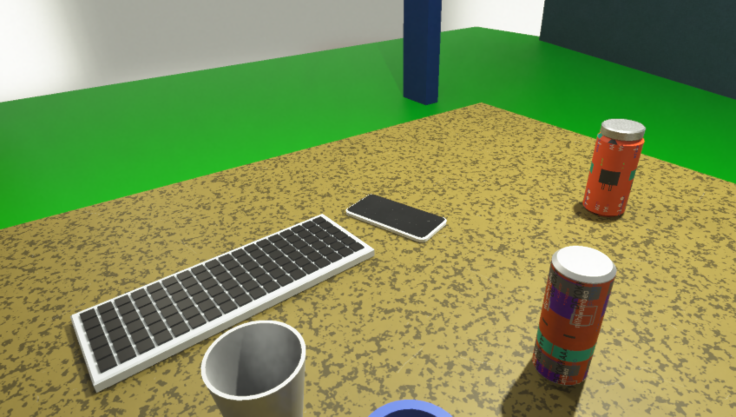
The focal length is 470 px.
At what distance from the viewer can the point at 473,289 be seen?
588 mm

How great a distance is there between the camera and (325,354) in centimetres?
50.3

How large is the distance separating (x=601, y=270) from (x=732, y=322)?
25.5cm

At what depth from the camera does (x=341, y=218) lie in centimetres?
75.1

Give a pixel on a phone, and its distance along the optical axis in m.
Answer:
(397, 217), 0.731 m

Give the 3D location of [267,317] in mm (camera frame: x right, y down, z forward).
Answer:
(-119, 130, 557)

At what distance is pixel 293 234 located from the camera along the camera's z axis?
0.682m

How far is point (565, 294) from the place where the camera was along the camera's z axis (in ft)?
1.338

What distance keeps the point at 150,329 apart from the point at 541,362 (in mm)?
418

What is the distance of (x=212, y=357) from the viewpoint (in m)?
0.390

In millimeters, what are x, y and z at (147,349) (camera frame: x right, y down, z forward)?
(-234, 150, 497)

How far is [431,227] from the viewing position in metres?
0.703

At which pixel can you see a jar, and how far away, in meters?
(614, 167), 0.682 meters

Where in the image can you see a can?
(572,314)

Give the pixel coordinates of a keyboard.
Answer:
(210, 298)

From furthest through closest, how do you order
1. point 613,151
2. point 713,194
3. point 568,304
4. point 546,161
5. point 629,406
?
1. point 546,161
2. point 713,194
3. point 613,151
4. point 629,406
5. point 568,304

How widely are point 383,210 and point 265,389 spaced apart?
0.373 m

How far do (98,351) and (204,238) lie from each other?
0.244m

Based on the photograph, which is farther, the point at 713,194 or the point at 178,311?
the point at 713,194

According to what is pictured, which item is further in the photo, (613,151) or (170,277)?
(613,151)

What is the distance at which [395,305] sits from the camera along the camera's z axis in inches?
22.35
